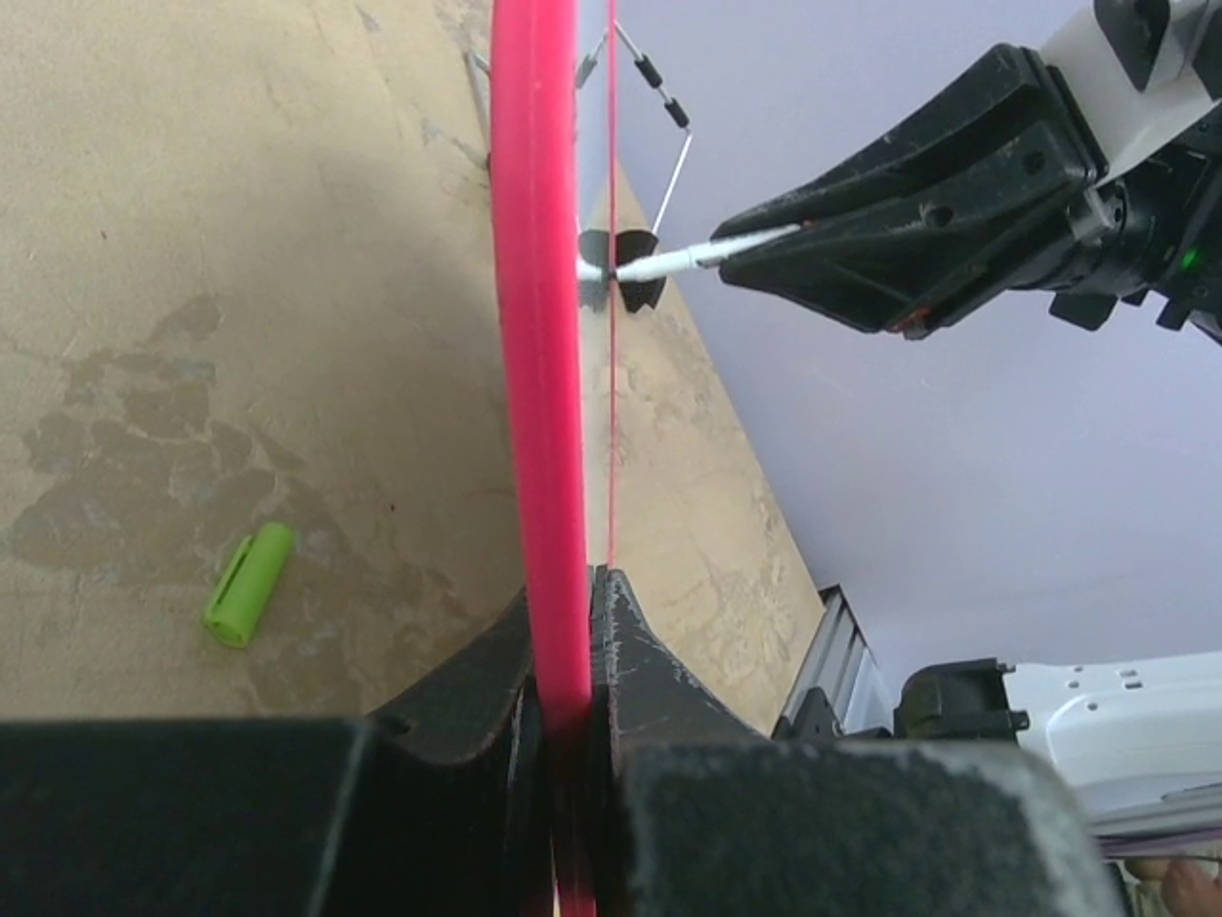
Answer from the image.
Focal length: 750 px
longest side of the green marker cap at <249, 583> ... 4 centimeters
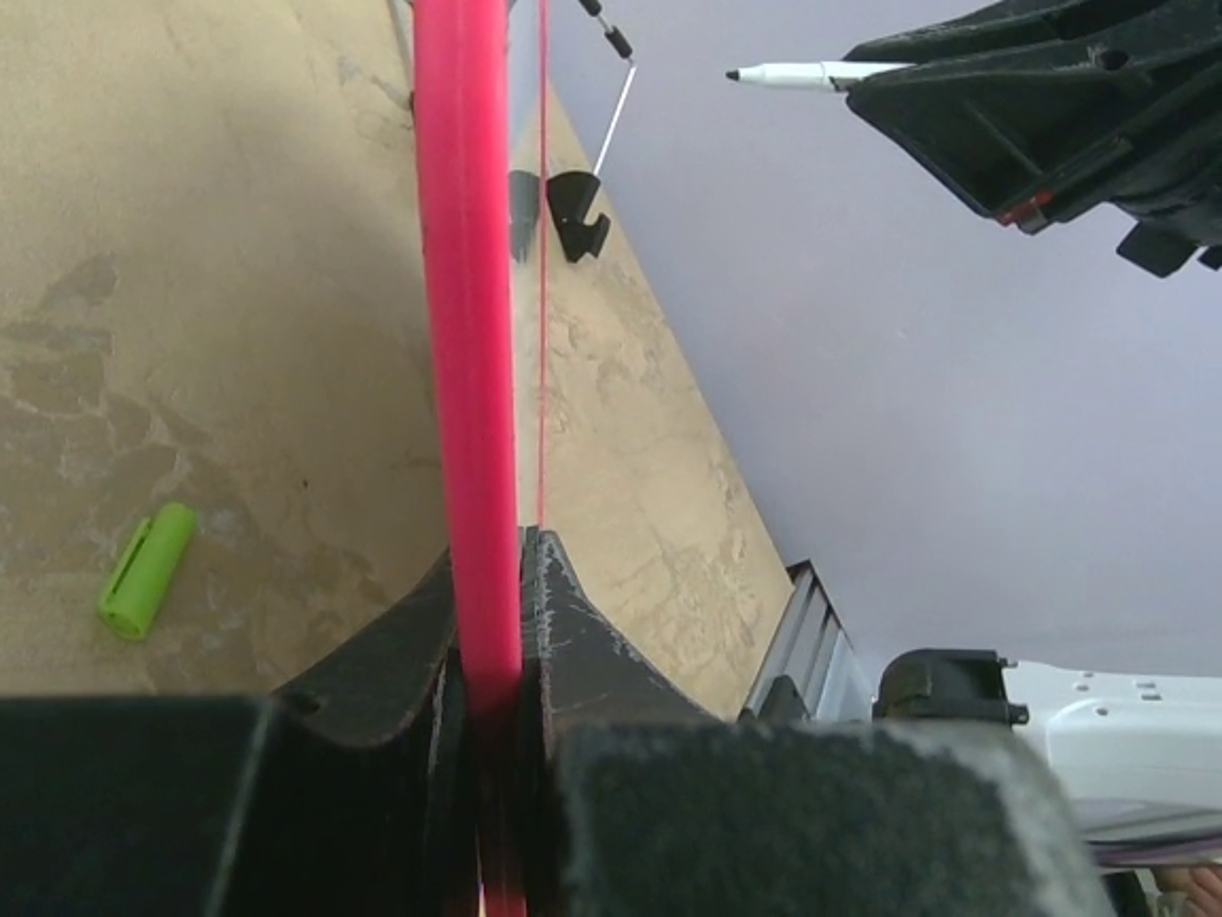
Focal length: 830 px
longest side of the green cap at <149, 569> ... 4 centimeters
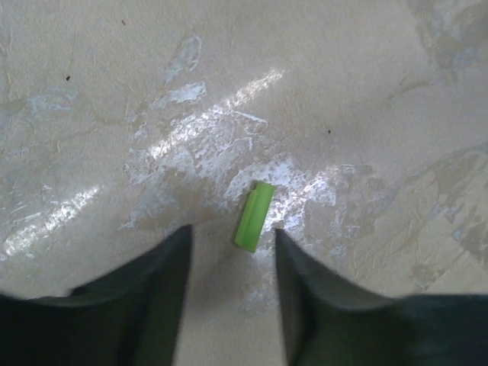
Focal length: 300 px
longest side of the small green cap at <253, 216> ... 4 centimeters
